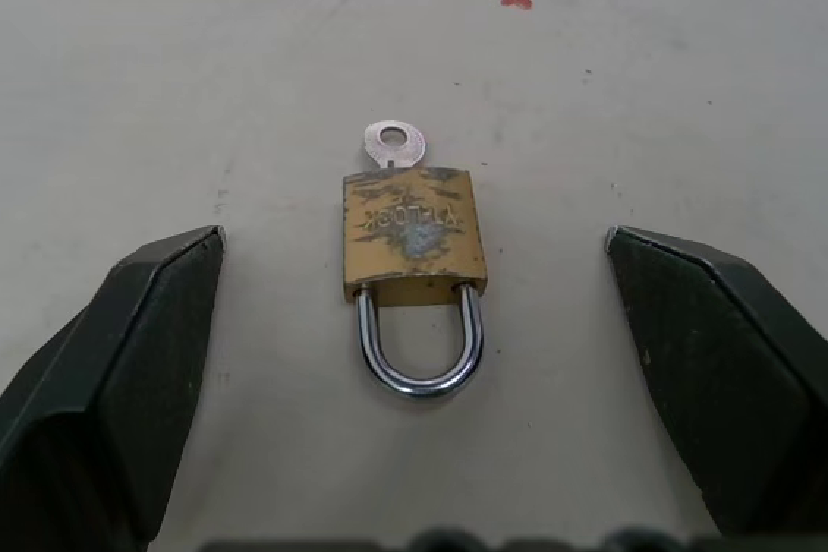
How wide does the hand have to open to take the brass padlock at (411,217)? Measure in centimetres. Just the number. 2.2
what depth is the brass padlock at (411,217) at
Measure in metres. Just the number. 0.096
